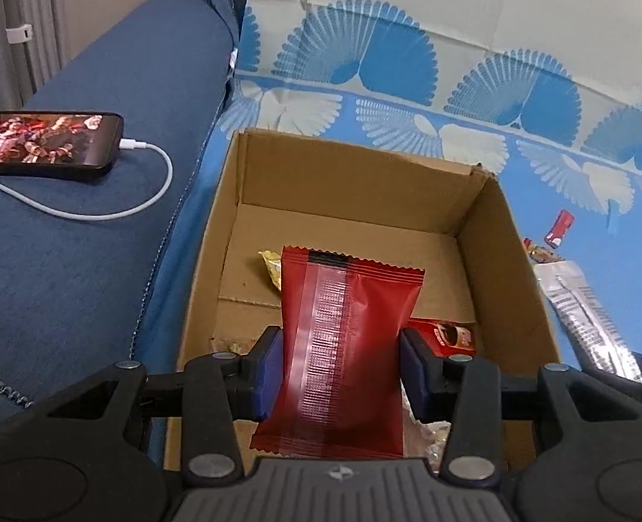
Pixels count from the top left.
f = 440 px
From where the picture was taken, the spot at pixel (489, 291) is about 43 cm away.
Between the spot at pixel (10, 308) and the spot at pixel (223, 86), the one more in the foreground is the spot at pixel (10, 308).
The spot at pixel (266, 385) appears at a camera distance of 11 cm.
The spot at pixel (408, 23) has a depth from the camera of 61 cm.
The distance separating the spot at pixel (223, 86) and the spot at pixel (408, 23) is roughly 30 cm.
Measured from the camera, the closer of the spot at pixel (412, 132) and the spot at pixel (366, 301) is the spot at pixel (366, 301).
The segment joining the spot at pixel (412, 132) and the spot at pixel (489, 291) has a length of 35 cm.
